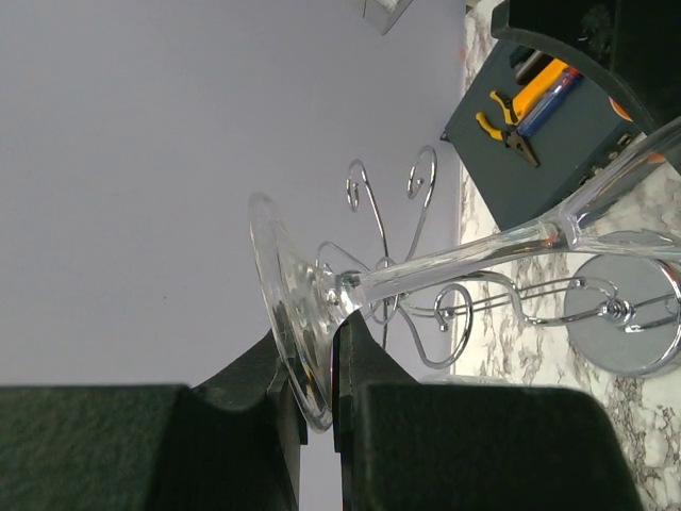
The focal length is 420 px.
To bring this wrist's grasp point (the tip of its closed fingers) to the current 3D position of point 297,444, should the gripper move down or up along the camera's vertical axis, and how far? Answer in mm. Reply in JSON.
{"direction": "down", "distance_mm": 22}

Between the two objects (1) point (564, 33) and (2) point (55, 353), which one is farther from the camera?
(2) point (55, 353)

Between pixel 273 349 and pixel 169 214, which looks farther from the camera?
pixel 169 214

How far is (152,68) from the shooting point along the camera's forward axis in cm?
60.1

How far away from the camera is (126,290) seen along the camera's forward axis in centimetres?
57.3

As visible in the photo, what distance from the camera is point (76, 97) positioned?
560 millimetres

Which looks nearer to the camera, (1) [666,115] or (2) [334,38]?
(1) [666,115]

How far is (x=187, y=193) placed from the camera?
2.007 ft

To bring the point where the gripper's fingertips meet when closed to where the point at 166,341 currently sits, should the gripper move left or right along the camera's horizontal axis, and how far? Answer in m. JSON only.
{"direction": "left", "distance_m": 0.246}

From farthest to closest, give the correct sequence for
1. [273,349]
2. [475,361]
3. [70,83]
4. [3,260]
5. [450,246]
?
[450,246]
[475,361]
[70,83]
[3,260]
[273,349]

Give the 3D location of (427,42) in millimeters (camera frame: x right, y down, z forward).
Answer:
(160, -421, 797)

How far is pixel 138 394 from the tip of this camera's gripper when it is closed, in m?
0.116

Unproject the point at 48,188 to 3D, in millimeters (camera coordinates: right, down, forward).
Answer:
(-389, -94, 542)

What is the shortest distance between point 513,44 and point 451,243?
1.120 feet

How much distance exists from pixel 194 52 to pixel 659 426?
0.768m

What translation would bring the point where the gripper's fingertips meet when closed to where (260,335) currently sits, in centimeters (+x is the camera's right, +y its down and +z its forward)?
(-12.3, 9.7, 49.5)

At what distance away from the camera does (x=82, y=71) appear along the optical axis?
565mm

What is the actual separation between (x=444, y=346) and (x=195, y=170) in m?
0.523

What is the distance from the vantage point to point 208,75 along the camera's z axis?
0.632 metres

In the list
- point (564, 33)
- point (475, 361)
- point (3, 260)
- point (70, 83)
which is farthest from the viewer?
point (475, 361)

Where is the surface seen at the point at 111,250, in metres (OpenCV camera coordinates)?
(-0.319, -0.014, 0.568)

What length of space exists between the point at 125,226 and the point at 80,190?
7.2 centimetres

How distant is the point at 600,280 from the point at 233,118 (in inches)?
21.87

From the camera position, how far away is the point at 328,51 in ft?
2.341

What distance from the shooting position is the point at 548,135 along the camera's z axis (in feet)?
1.817

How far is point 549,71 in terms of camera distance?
21.23 inches

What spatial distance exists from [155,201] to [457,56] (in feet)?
2.072
